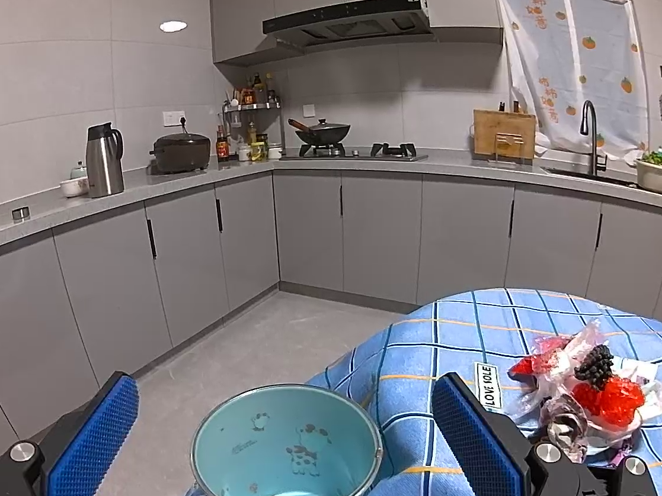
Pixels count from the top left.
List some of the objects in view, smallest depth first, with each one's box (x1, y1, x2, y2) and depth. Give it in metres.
1. red plastic bag: [508, 336, 571, 381], 0.345 m
2. silver thermos jug: [85, 123, 124, 198], 1.125 m
3. black rice cooker: [149, 118, 212, 174], 1.688 m
4. black wok: [288, 119, 350, 146], 1.908 m

